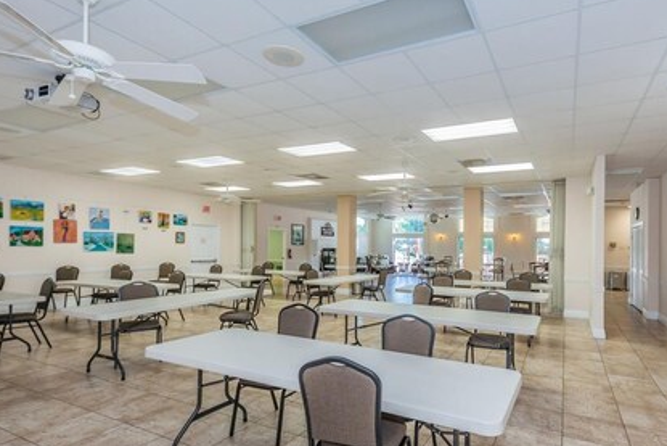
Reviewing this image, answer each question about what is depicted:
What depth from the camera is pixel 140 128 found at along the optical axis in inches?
217

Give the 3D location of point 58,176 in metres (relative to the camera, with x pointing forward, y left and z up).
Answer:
(9.16, 5.49, 0.88)

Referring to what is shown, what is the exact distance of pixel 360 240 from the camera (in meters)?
20.1

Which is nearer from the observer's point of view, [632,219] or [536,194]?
[632,219]

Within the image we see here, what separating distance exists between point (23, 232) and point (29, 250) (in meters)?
0.36

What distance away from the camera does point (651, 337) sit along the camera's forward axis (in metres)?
5.10

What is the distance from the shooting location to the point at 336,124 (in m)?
4.76

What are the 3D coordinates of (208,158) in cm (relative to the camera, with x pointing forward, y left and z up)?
(722, 205, 107)

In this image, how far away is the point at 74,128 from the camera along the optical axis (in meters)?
5.67

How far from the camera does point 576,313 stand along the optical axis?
7.07 m

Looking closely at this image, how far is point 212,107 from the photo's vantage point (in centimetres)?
448

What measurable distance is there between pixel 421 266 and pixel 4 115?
13.5 metres

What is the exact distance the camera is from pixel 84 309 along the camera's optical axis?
4417 millimetres

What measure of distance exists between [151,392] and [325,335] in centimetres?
276

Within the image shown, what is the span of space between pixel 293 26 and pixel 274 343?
7.23 feet

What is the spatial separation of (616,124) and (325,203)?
10.8 metres

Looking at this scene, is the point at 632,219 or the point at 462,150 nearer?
the point at 462,150

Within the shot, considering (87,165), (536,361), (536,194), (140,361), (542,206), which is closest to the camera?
(536,361)

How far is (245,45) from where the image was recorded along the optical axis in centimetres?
311

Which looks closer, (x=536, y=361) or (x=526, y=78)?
(x=526, y=78)

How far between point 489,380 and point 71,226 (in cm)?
979

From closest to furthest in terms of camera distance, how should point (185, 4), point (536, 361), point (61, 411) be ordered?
point (185, 4) → point (61, 411) → point (536, 361)

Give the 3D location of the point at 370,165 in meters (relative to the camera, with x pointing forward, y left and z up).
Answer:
(6.99, -0.76, 1.02)
